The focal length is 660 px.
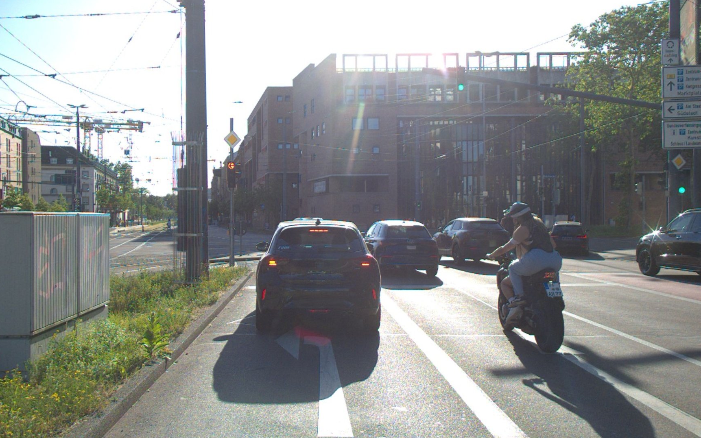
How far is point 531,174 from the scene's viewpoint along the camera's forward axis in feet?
247

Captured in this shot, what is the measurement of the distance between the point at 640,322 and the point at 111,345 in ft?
24.7

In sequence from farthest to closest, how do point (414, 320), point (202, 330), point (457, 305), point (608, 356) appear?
1. point (457, 305)
2. point (414, 320)
3. point (202, 330)
4. point (608, 356)

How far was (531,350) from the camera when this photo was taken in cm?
774

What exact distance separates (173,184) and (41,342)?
7.53m

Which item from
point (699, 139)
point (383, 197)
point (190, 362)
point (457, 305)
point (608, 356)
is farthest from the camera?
point (383, 197)

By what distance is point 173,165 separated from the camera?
527 inches

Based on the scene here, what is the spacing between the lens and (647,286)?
1505cm

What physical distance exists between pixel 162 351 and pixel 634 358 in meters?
5.15

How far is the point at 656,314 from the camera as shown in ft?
35.2

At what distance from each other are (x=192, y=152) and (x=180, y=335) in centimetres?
651

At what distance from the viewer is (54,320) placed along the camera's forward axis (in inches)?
248

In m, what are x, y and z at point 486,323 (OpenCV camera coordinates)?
(2.03, 1.48, 9.81)

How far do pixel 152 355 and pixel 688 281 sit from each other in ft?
46.6

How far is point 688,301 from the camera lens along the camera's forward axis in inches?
489

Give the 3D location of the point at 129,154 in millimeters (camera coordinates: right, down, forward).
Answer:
(-14004, -3919, 41508)

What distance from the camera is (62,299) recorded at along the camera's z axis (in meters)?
6.57

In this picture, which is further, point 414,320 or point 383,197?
point 383,197

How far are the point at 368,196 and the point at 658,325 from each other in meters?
68.5

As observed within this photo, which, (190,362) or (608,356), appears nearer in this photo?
(190,362)

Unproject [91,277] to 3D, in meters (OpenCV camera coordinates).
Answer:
(-2.94, 0.64, 7.44)

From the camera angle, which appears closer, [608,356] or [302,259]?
[608,356]

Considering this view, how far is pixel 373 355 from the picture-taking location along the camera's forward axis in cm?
738
